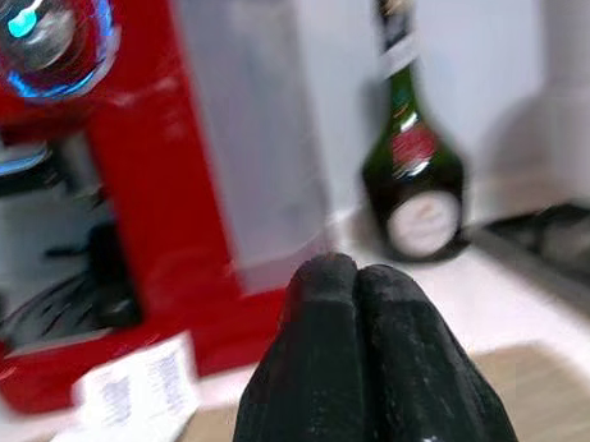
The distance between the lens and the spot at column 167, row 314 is 34.6 cm.
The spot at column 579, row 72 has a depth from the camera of 37.3 cm.
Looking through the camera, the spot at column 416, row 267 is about 47.5 cm away.
